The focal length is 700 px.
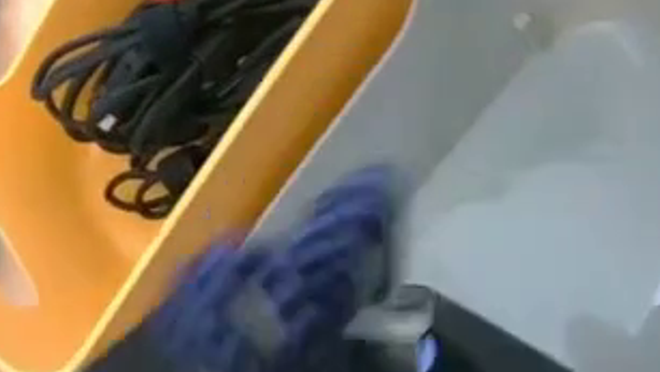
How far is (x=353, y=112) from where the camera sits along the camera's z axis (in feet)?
0.582

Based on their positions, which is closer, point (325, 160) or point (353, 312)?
point (353, 312)

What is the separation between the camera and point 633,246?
0.186m

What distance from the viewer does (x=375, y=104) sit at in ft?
0.590

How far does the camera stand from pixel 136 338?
0.267 ft

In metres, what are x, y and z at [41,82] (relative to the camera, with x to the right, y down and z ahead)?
(-0.104, -0.037, 0.241)

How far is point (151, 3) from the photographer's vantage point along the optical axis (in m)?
0.257

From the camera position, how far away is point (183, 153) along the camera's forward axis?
9.73 inches

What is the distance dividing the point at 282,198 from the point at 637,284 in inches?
3.60

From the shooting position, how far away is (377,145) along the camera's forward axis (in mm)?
191

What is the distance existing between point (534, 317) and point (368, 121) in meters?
0.070

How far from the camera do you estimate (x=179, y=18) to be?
0.221 metres

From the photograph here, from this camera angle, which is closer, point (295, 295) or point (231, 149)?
point (295, 295)

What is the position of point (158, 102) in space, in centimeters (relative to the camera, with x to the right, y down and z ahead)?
(-5.8, -2.8, 23.0)

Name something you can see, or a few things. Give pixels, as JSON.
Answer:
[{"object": "bundled purple cable", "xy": [299, 291]}]

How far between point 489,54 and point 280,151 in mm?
64

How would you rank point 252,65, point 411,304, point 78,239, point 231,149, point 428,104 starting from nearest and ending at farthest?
point 411,304
point 231,149
point 428,104
point 252,65
point 78,239
